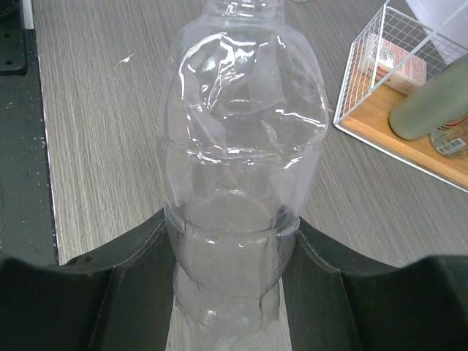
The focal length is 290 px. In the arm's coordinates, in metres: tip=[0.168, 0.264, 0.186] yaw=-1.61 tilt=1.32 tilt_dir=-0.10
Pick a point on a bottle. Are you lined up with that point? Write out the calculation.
Bottle: at (439, 102)
Going straight down, the gripper lands at: (189, 258)
Error right in the picture ≈ 0.292 m
Error up in the picture ≈ 0.195 m
Picture right, in the arm's axes = (cos(yaw), sin(yaw)) = (cos(-1.61), sin(-1.61)) = (-0.039, -0.999)
Picture up, in the arm's axes = (-sin(yaw), cos(yaw)) = (0.999, -0.039)
Move = error right × picture right + error up × picture up = 0.292 × (-0.039, -0.999) + 0.195 × (0.999, -0.039) = (0.183, -0.299) m
New position = tip + move = (0.168, 0.264) + (0.183, -0.299) = (0.351, -0.035) m
Distance to move = √(0.183² + (-0.299)²) = 0.351 m
Lined up (within 0.02 m)? 0.351 ≥ 0.02, so no
